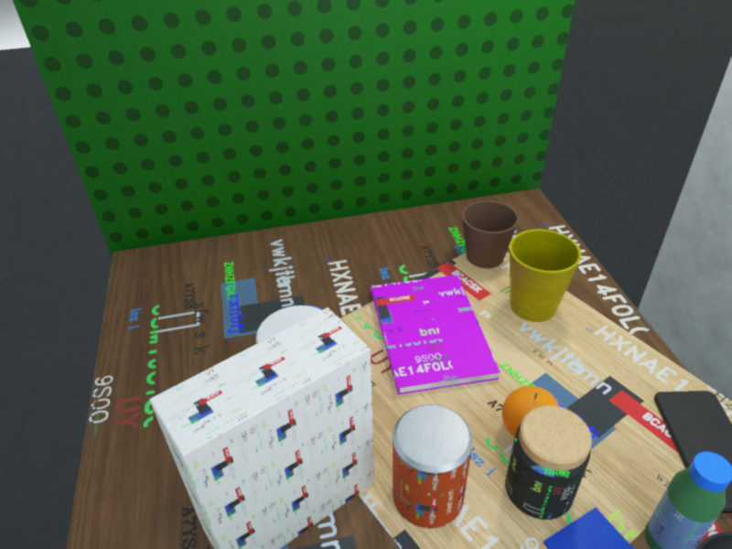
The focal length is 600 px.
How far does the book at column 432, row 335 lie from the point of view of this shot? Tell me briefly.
The z-distance from the camera to the book at column 432, row 335 is 78.4 centimeters.
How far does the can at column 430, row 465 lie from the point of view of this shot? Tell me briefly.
The z-distance from the camera to the can at column 430, row 465 is 53.2 centimeters.
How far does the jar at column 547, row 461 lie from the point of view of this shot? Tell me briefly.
The z-distance from the camera to the jar at column 547, row 461 is 54.2 centimeters.
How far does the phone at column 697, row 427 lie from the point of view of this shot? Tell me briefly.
The z-distance from the camera to the phone at column 697, row 427 is 67.3 centimeters.
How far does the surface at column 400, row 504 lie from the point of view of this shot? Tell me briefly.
The z-distance from the camera to the surface at column 400, row 504 is 59.7 centimeters.
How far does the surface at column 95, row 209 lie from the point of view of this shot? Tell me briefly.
The z-distance from the camera to the surface at column 95, row 209 is 92.6 centimeters.
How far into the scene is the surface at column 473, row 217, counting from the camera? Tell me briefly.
The z-distance from the camera to the surface at column 473, row 217 is 91.2 centimeters.
